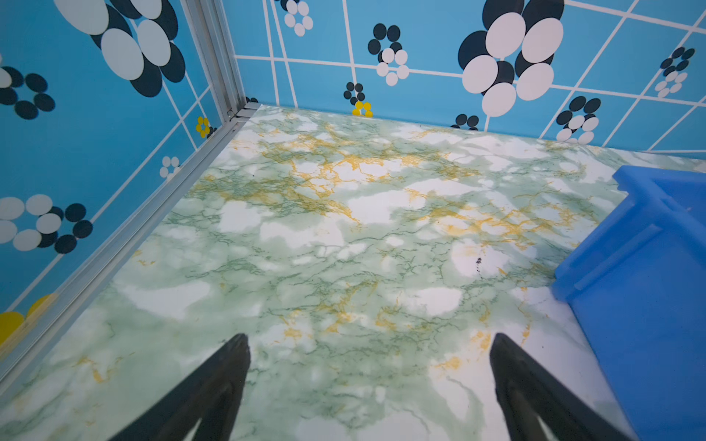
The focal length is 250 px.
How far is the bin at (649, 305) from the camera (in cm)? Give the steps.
Real size ≈ 16.5 cm
Edges: (629, 166), (629, 419)
Apparent size = 419 - 166 = 253 px
Distance = focal length * real size / apparent size = 250 * 16.5 / 253 = 16.3 cm
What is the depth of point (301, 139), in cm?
37.6
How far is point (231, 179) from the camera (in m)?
0.304
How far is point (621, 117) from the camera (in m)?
0.447
